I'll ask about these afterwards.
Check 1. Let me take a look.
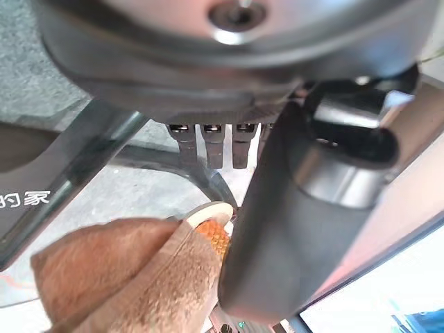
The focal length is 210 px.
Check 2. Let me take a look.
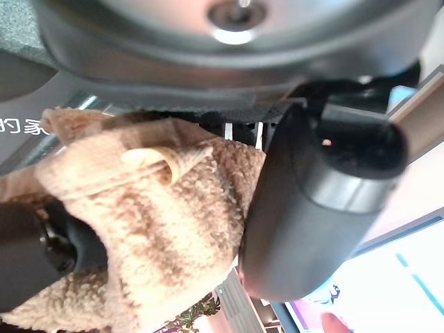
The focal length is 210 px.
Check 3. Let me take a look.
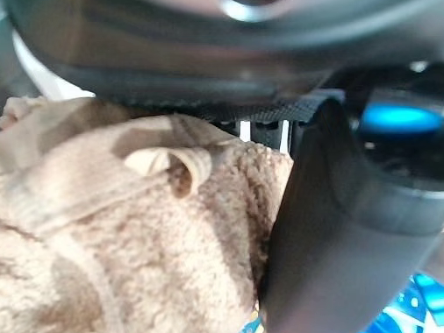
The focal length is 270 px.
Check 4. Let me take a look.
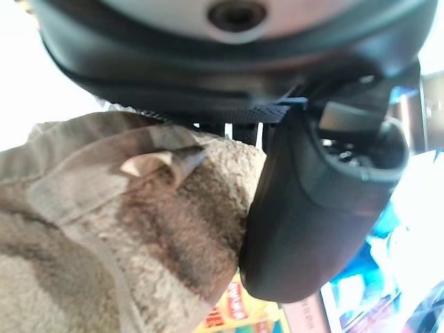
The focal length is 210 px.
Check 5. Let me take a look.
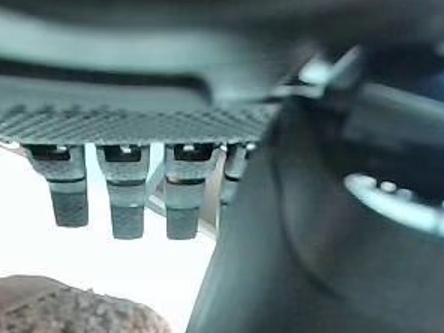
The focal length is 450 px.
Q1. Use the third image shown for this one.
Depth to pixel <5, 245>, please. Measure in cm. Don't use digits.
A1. Seven centimetres

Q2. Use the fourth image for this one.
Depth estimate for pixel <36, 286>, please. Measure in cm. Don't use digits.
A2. Seven centimetres

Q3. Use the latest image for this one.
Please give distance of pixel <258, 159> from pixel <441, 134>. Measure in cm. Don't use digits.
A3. Two centimetres

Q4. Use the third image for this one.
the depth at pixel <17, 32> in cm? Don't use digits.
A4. Six centimetres

